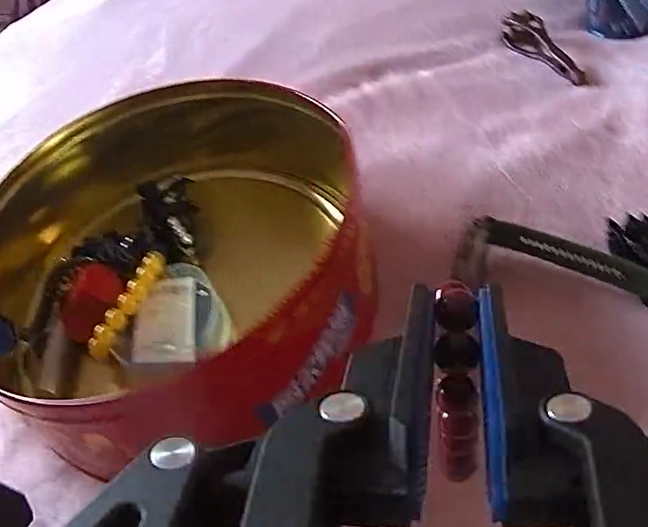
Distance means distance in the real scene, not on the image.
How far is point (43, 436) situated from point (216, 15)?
0.621m

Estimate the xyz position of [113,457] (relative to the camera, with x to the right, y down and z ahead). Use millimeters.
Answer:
(-105, 95, 241)

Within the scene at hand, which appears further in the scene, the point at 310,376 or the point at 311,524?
the point at 310,376

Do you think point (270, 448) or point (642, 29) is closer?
point (270, 448)

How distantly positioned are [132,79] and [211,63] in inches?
4.41

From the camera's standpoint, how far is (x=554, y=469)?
0.239 feet

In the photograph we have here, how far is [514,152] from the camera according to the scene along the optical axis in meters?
0.391

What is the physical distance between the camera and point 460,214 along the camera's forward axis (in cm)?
36.0

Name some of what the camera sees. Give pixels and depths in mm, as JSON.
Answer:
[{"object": "pink bed", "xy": [293, 31], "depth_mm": 601}]

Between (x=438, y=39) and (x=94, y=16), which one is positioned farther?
(x=94, y=16)

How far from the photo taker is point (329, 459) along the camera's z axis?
7.7 cm

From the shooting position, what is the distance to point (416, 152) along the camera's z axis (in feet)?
1.354

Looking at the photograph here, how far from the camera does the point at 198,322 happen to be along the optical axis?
31.1 centimetres

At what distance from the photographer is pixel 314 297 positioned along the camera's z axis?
244mm

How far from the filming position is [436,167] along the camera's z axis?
0.396m

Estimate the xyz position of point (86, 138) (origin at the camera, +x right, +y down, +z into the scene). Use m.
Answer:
(-0.187, -0.085, 0.391)

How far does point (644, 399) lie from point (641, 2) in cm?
45.6

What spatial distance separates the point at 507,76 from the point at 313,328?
34.2cm
